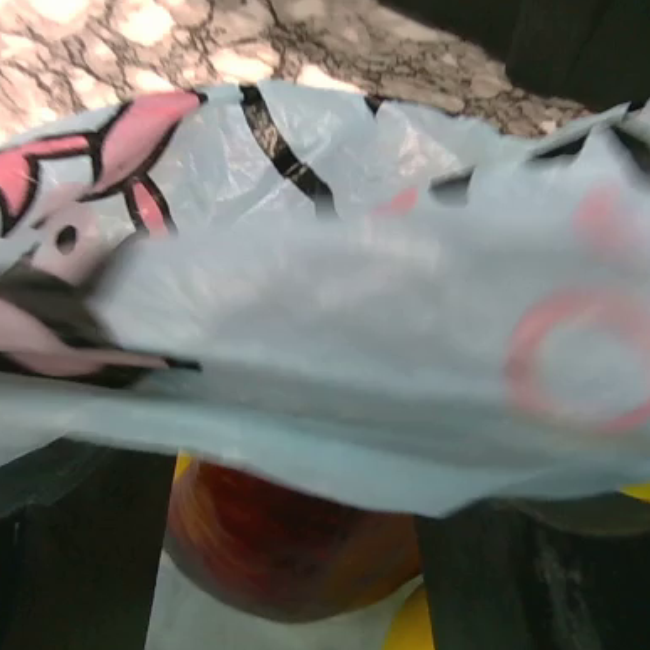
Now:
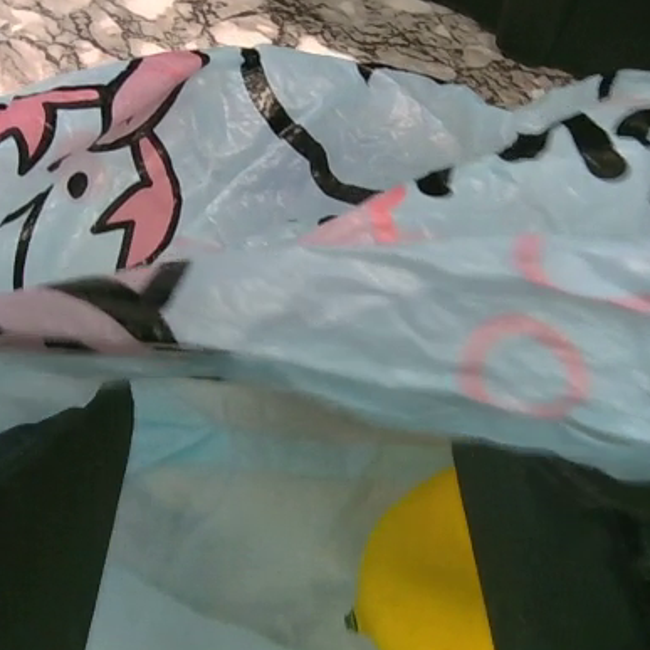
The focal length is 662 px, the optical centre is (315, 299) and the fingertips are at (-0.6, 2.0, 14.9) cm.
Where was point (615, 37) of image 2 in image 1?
[635, 69]
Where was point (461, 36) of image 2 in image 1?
[468, 65]
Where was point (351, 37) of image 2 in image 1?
[355, 66]
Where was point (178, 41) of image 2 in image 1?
[176, 68]
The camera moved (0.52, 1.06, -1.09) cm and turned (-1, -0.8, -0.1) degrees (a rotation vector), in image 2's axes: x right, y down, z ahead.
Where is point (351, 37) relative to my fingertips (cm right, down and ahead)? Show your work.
Same point in image 1: (355, 66)
Lens distortion: small
With the camera's turn undone = (355, 66) rotated by (1, 0.8, 0.1) degrees = (365, 53)
Shift in y = 53 - 37 = 16 px
Pixels from centre = 53 - 299 = -246 px
Depth = (focal length * move down - pixels from centre * move ahead) / shift = (662 * 1.06 - (-246) * (-1.09)) / 16 = (701.72 - 268.14) / 16 = 433.58 / 16 = 27.1 cm
Right of the camera = (x - centre x) * depth / focal length = (351 - 315) * 27.1 / 662 = 1.5 cm
Down from the camera = (y - centre y) * depth / focal length = (37 - 299) * 27.1 / 662 = -10.7 cm
From the fingertips = (right, down, depth) - fingertips = (1.5, -10.7, 27.1) - (-0.6, 2.0, 14.9) = (2.1, -12.7, 12.2) cm
If I closed now, would that point be between the fingertips? no
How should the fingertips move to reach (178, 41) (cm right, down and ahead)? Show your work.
Same point in image 1: (176, 68)
Lens distortion: small, but there's too little parallax to triangulate reliably
Depth by eye ≈ 28.0 cm
Right of the camera = (x - centre x) * depth / focal length = (178 - 315) * 28.0 / 662 = -5.8 cm
Down from the camera = (y - centre y) * depth / focal length = (41 - 299) * 28.0 / 662 = -10.9 cm
From the fingertips = (right, down, depth) - fingertips = (-5.8, -10.9, 28.0) - (-0.6, 2.0, 14.9) = (-5.2, -12.9, 13.1) cm
If I closed now, would that point be between the fingertips? no
